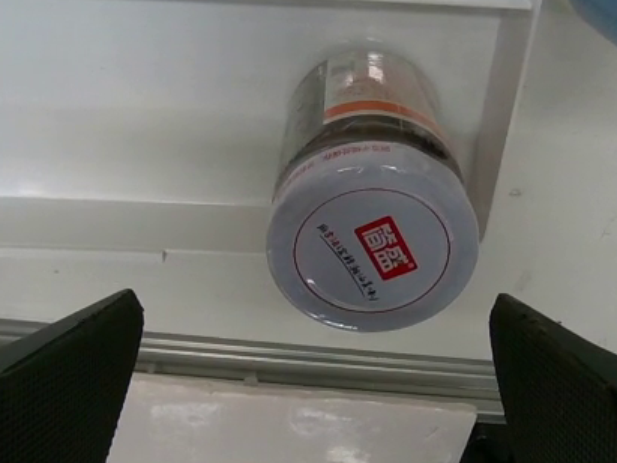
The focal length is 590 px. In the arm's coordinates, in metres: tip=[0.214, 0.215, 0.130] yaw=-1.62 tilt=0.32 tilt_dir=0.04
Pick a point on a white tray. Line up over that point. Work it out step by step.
White tray: pixel (101, 116)
Where the gripper would land: (320, 259)
Gap right in the picture ≈ -0.097 m
Gap up in the picture ≈ 0.006 m
Picture right, in the arm's axes = (cos(yaw), sin(yaw)) = (cos(-1.62), sin(-1.62)) = (-0.049, -0.999)
Picture up, in the arm's axes = (-sin(yaw), cos(yaw)) = (0.999, -0.049)
Move = gap right · picture right + gap up · picture up = -0.097 · (-0.049, -0.999) + 0.006 · (0.999, -0.049) = (0.011, 0.097) m
Goal = tip + move = (0.214, 0.215) + (0.011, 0.097) = (0.225, 0.312) m
Length of the move = √(0.011² + 0.097²) = 0.098 m
Lined up to begin with (within 0.02 m)? 0.098 ≥ 0.02, so no
